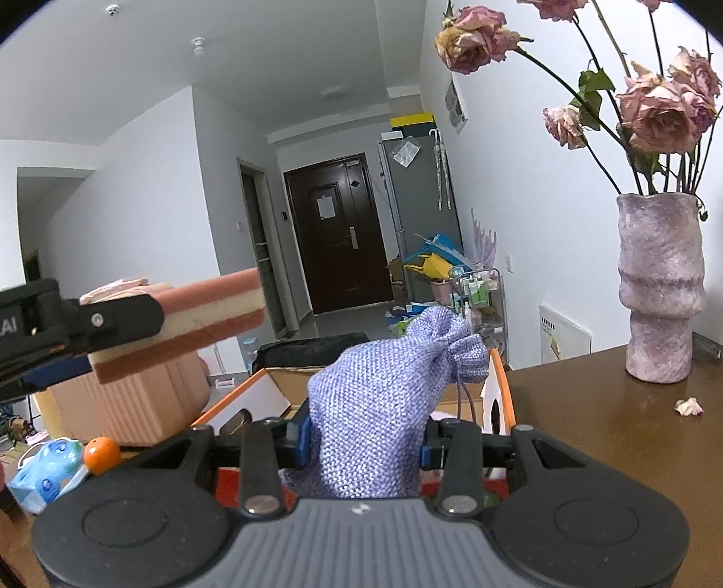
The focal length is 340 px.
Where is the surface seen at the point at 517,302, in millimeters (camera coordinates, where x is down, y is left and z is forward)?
(-123, -792, 1588)

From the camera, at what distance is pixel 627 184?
1.767 ft

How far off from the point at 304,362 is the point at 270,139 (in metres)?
4.032

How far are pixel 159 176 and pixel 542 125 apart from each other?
113.21 inches

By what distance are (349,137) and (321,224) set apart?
132.2 centimetres

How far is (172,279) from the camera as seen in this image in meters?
2.580

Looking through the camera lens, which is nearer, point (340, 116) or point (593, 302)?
point (593, 302)

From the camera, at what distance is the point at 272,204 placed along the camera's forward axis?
3.913m

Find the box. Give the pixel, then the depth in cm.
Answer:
(266, 396), 46.4 cm

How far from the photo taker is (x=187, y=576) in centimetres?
3.4

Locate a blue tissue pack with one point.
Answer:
(43,471)

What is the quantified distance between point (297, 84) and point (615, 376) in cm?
367.0

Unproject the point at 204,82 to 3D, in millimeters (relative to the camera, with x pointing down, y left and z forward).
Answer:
(-2171, 1406, 2166)

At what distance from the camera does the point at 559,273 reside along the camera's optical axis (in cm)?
104.9

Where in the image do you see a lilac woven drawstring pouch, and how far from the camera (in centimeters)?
(384, 407), 10.3 centimeters

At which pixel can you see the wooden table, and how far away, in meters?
(610, 434), 0.268 meters

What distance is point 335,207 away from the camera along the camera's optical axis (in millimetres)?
4499

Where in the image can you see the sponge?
(208, 312)

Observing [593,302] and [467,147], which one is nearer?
[593,302]

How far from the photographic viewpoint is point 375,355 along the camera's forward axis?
120 mm

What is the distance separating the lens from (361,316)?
429.6 centimetres

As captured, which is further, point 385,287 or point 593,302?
point 385,287
